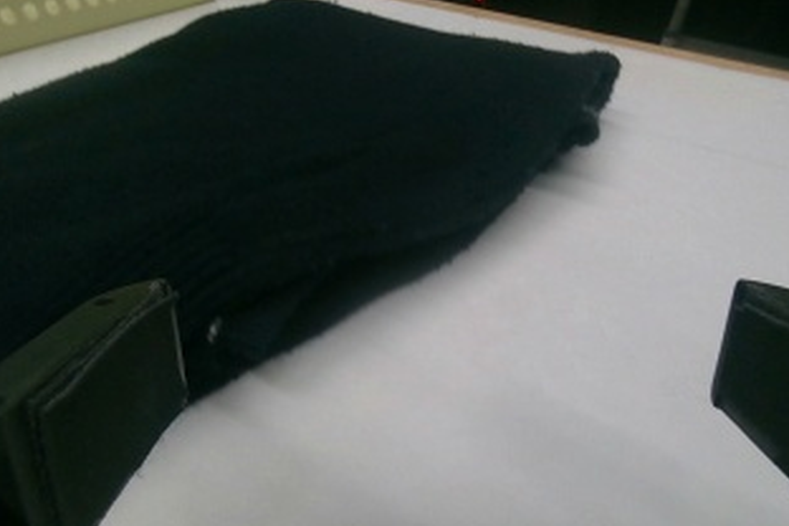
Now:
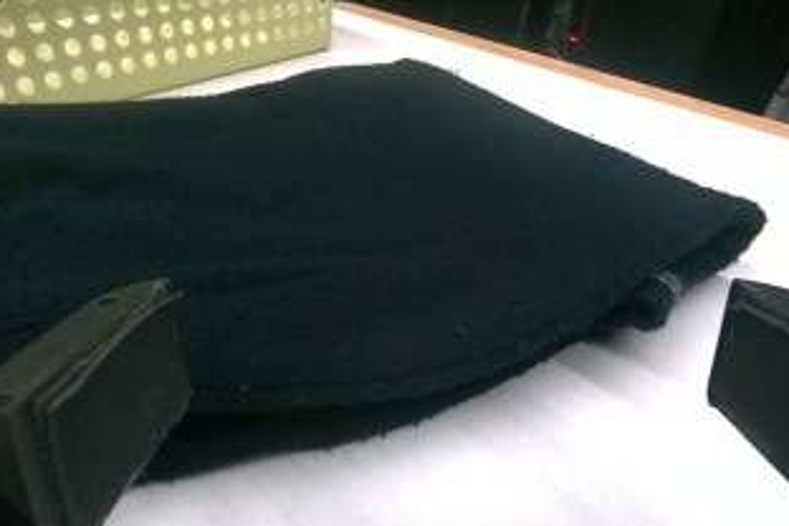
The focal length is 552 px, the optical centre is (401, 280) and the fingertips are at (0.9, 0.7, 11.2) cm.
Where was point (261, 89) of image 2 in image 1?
[166, 43]
